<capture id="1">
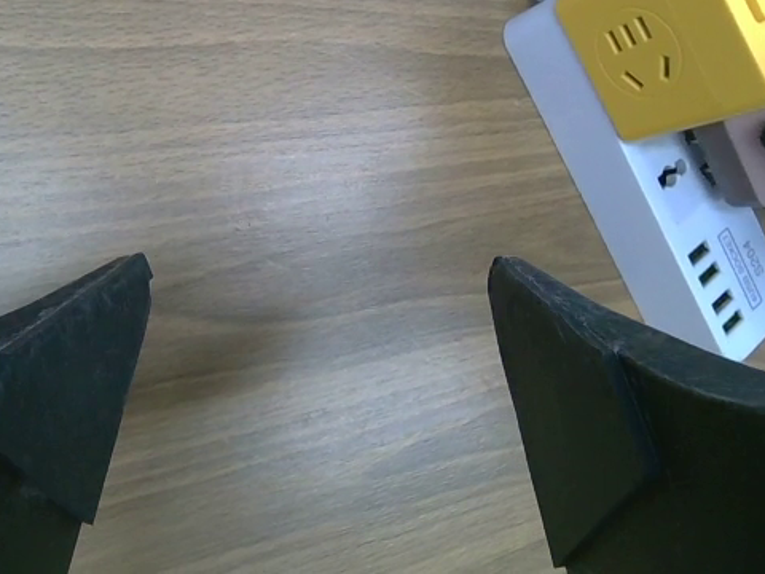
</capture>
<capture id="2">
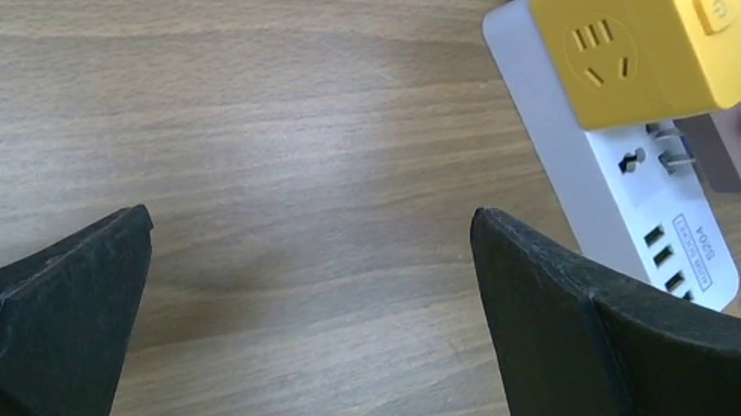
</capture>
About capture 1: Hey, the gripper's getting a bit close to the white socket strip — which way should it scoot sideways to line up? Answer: right
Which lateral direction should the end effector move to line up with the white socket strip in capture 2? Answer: right
